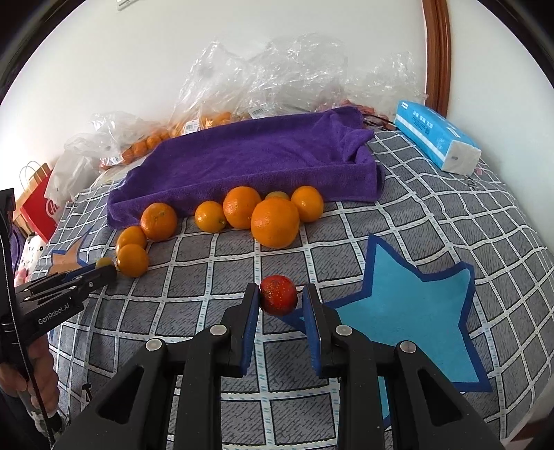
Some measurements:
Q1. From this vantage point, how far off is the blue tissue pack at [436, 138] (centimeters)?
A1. About 22.5 cm from the camera.

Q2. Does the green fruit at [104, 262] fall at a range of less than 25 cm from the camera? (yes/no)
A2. Yes.

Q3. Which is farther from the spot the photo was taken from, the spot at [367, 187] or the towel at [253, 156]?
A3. I'd go with the towel at [253, 156].

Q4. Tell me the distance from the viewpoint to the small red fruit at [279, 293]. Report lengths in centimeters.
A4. It's 11.1 cm away.

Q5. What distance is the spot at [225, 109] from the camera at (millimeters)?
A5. That's 401 mm.

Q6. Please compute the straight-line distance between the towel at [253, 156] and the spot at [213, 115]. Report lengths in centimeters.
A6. Just about 20.1 cm.

